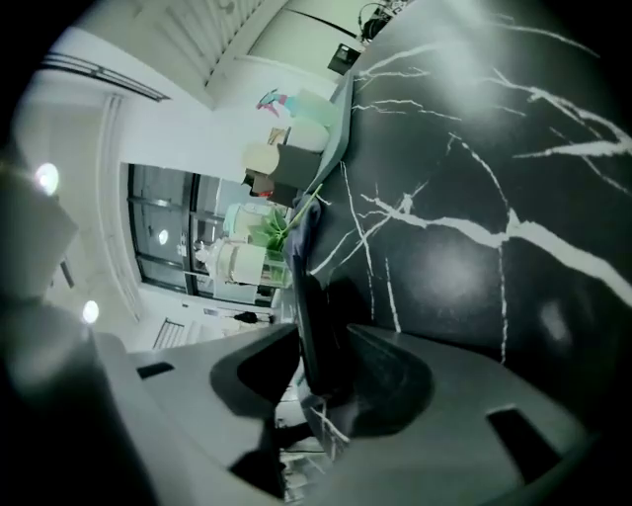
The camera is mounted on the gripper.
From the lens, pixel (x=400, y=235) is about 8.9 centimeters away.
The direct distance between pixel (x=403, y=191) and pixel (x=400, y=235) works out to 3.2 centimeters.
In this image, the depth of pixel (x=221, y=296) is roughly 358.2 centimeters.
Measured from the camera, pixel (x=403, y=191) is 9.1 centimeters away.
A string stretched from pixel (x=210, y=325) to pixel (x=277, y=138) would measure 442.6 centimeters.
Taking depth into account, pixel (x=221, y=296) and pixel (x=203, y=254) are 431.9 centimeters apart.
